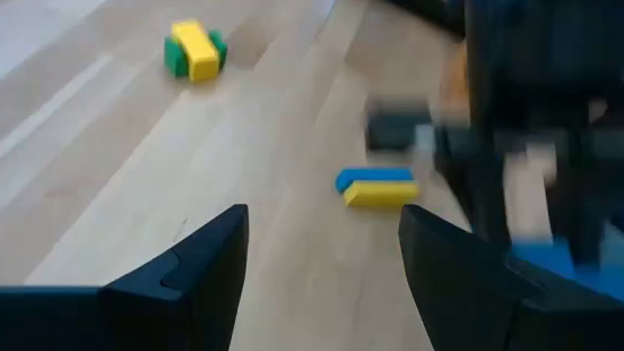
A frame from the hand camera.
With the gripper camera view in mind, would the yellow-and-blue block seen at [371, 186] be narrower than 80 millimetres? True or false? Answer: true
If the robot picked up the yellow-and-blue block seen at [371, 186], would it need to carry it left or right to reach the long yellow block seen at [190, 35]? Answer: left
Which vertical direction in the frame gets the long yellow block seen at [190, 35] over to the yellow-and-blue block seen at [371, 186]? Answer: down
